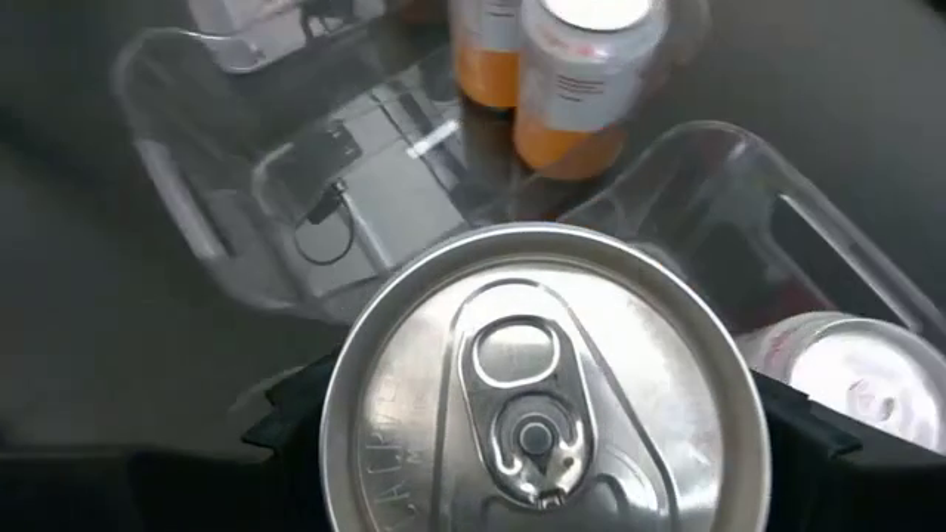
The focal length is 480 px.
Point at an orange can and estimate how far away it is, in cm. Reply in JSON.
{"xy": [589, 45], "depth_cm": 20.0}
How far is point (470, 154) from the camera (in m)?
0.321
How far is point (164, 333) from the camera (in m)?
0.293
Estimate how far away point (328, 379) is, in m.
0.079
